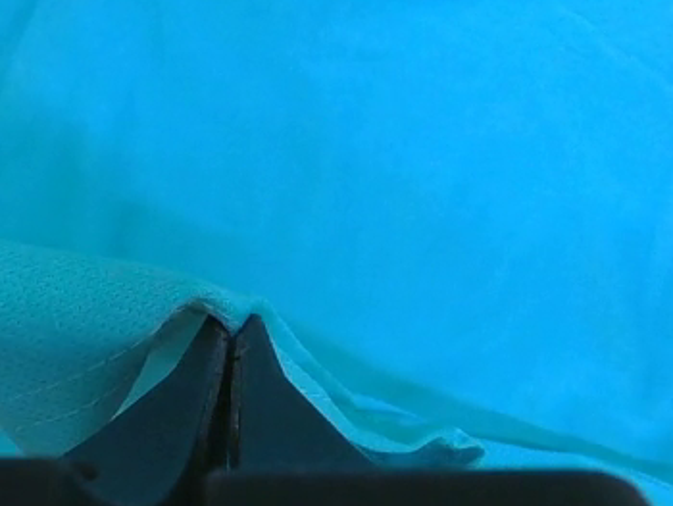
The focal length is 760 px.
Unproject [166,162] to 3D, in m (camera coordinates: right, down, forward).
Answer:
(-0.059, -0.032, 0.258)

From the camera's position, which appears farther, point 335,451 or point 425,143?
point 425,143

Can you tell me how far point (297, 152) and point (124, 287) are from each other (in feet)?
0.479

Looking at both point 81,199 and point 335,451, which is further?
point 81,199

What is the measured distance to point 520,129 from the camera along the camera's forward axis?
0.328 m

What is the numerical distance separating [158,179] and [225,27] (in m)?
0.061

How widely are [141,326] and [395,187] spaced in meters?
0.173

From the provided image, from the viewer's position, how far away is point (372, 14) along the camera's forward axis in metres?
0.296

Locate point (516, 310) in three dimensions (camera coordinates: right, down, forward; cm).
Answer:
(7.5, 2.4, 32.6)

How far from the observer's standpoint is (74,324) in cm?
14.5

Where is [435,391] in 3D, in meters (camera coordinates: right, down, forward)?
(0.039, 0.055, 0.307)

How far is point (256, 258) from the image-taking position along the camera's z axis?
273 mm

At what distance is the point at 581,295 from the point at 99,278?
25.0cm

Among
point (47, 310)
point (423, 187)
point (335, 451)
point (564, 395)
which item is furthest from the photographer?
point (564, 395)

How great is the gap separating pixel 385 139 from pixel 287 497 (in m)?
0.272

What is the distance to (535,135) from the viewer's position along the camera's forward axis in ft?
1.090

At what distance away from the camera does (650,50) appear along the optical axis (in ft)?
1.194

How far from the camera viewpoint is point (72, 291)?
0.145 metres

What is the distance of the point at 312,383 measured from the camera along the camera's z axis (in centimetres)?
27.9

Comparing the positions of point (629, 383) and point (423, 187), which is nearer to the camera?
point (423, 187)

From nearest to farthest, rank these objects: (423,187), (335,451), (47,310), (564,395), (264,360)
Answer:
(335,451) < (264,360) < (47,310) < (423,187) < (564,395)

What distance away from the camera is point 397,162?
30.1cm

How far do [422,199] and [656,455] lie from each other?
16.9cm
